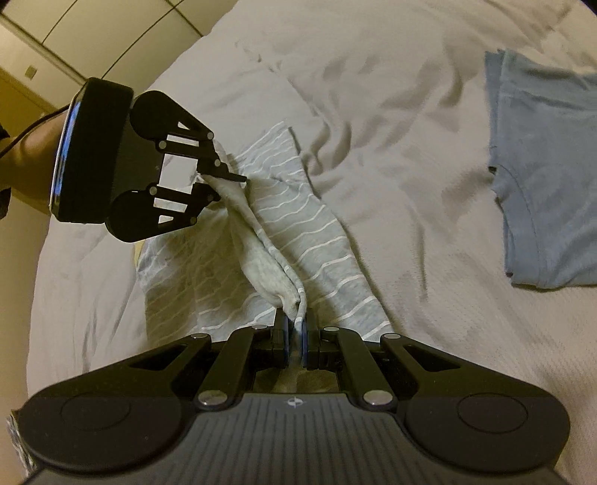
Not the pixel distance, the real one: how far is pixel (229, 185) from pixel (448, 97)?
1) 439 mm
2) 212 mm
2
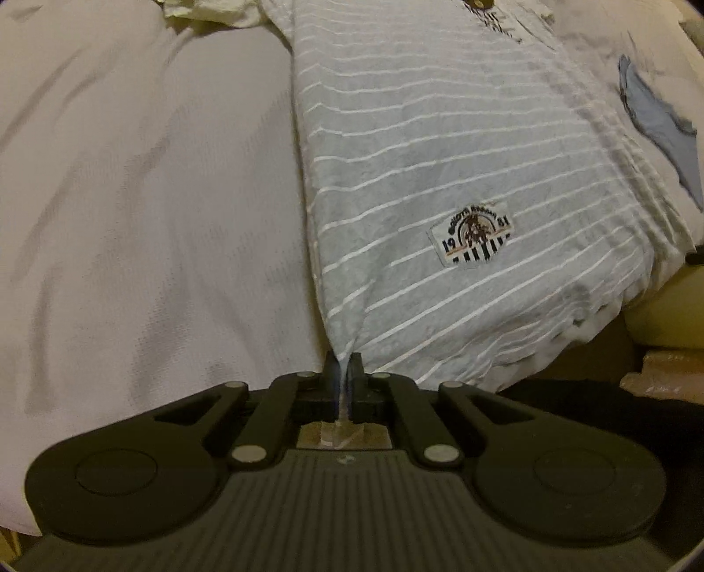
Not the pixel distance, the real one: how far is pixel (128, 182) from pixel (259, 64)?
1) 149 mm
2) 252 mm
1
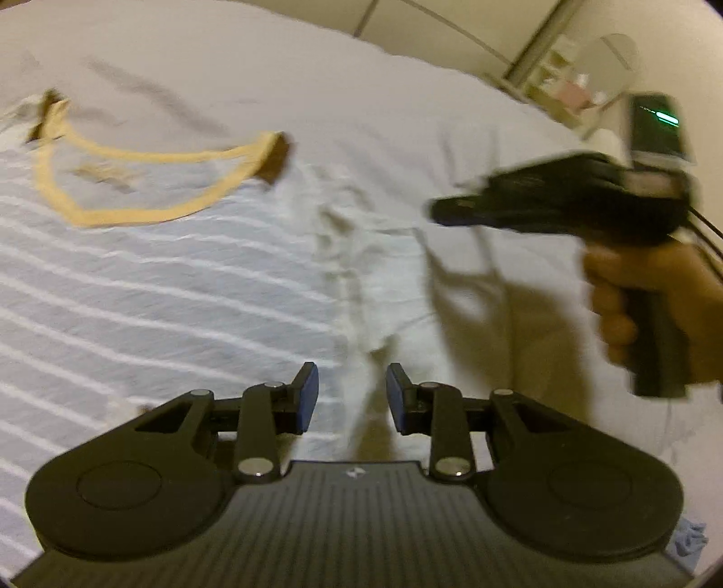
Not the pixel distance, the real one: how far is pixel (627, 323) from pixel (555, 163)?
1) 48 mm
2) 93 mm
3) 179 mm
2
